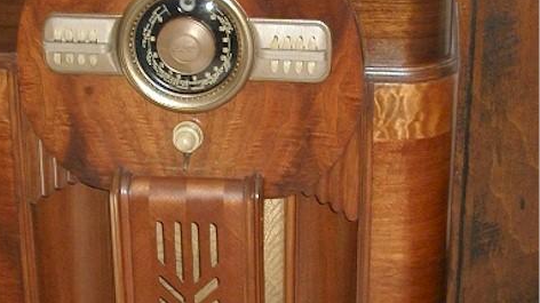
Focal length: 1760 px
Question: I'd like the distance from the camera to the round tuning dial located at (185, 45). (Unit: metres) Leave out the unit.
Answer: 2.34

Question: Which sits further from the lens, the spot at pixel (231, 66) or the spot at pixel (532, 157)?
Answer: spot at pixel (532, 157)

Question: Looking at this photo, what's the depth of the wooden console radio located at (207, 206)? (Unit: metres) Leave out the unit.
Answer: 2.40

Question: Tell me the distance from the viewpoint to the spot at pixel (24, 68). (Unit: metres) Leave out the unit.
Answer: 2.40

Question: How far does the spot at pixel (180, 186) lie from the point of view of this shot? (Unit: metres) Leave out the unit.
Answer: 2.40

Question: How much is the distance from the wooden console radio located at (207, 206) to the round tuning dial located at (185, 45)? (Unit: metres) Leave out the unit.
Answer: 0.23

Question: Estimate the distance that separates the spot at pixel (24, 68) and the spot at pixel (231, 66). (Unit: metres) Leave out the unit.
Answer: 0.29

